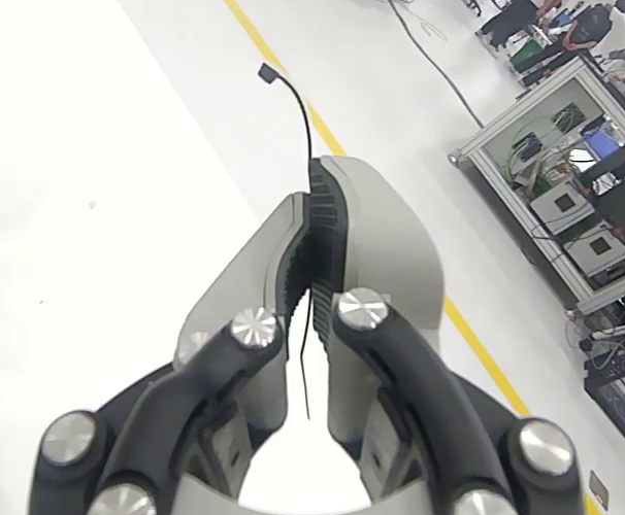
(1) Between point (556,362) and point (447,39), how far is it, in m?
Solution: ~3.46 metres
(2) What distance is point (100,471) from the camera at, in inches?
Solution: Depth: 3 inches.
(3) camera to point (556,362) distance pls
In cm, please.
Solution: Roughly 261 centimetres from the viewpoint.
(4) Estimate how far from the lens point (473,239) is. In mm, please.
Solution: It's roughly 2775 millimetres from the lens.
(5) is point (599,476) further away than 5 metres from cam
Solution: no
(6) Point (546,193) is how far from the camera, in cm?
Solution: It's roughly 294 centimetres from the lens.
